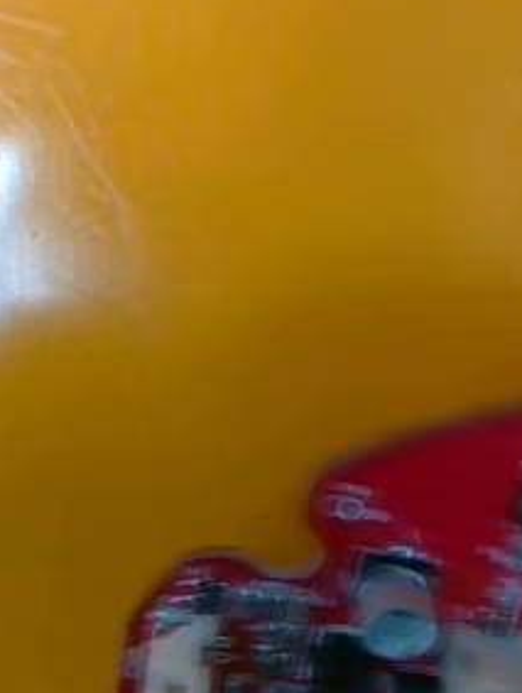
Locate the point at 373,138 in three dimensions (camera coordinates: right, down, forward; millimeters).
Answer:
(10, -17, 82)

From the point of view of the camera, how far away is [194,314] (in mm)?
87

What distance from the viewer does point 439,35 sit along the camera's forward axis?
0.08m

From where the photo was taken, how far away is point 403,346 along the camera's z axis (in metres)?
0.09

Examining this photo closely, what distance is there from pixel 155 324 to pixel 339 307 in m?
0.02

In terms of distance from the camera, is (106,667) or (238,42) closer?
(238,42)

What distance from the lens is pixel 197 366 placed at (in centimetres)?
8.9

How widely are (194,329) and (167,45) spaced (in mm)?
24

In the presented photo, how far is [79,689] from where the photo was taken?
101 millimetres

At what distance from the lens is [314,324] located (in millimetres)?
88

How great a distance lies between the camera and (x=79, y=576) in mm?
96

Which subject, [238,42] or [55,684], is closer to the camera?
[238,42]

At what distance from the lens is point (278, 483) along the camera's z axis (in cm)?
9.3

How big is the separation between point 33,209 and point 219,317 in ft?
0.06

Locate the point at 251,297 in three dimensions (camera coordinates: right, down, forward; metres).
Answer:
(-0.001, -0.004, 0.087)

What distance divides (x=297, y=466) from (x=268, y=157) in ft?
0.10

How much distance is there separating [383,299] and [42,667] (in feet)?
0.17

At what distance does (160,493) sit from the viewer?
0.09 m

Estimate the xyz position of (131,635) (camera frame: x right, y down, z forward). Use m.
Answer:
(-0.013, 0.030, 0.097)

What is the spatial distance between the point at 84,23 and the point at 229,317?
0.089ft
